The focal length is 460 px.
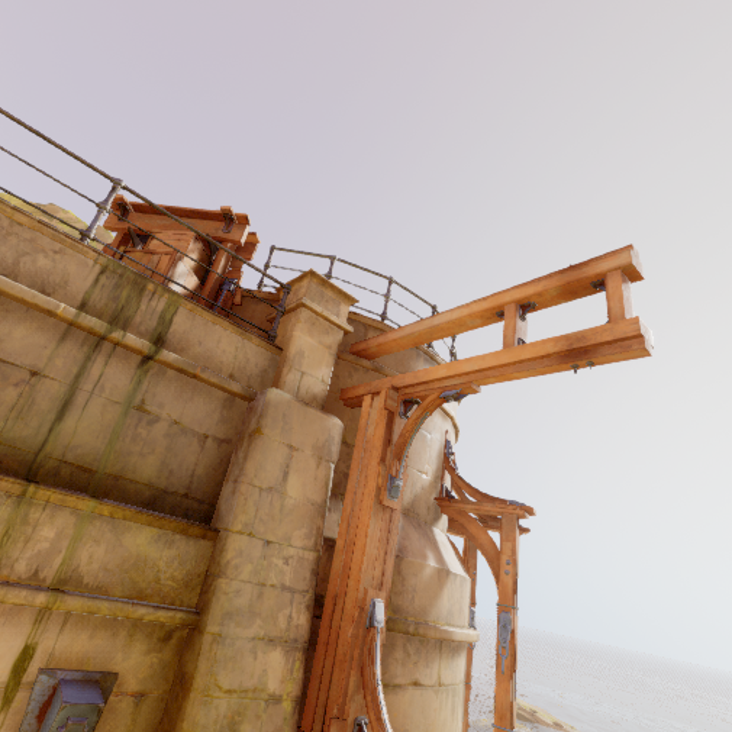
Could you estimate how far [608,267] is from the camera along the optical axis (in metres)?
4.10

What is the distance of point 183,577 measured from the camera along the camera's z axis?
13.8 ft

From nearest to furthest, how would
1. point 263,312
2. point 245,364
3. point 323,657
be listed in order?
point 323,657 → point 245,364 → point 263,312

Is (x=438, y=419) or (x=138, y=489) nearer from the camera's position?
(x=138, y=489)

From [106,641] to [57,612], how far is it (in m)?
0.46

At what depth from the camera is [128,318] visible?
445 centimetres

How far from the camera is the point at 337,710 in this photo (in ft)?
13.8

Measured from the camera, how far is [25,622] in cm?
342

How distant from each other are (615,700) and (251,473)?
250 feet

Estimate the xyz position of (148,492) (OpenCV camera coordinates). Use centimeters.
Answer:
(-201, 115, 432)

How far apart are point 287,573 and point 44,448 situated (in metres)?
2.43

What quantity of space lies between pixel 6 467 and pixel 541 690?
66255 mm

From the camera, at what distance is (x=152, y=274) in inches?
218

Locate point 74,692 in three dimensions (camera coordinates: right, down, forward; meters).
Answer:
(-2.06, 2.29, 3.39)

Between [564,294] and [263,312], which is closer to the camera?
[564,294]

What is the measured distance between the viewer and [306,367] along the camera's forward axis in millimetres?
5597

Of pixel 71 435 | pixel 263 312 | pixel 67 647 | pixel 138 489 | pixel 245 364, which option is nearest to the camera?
pixel 67 647

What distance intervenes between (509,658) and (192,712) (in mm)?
3846

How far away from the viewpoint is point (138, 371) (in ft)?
14.5

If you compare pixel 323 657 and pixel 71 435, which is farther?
pixel 323 657

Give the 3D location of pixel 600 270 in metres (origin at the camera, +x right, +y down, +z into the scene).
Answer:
(2.08, -0.86, 4.14)

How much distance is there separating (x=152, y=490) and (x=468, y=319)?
3.64m

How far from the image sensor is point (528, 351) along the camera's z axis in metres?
4.36
